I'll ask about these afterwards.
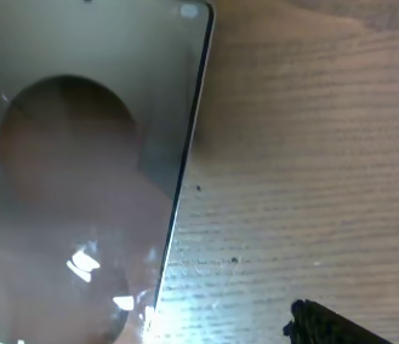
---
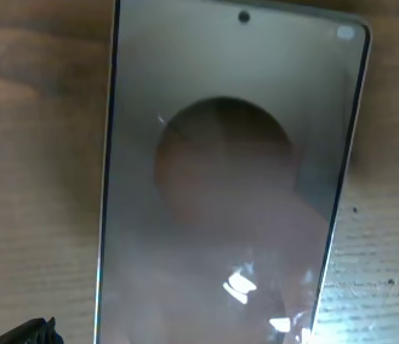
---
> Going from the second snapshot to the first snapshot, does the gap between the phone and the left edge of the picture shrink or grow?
Shrink.
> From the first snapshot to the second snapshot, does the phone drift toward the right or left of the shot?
Right.
